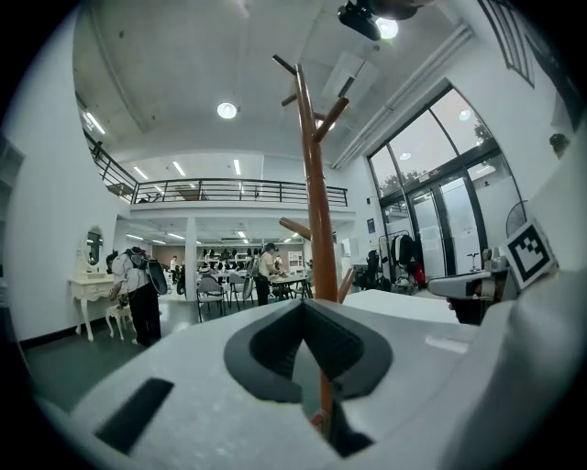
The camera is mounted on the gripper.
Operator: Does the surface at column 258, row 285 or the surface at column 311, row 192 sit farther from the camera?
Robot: the surface at column 258, row 285
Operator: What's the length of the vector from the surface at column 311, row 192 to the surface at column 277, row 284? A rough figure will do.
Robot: 2.4 m
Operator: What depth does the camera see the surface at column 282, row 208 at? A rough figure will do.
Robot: 4.0 m
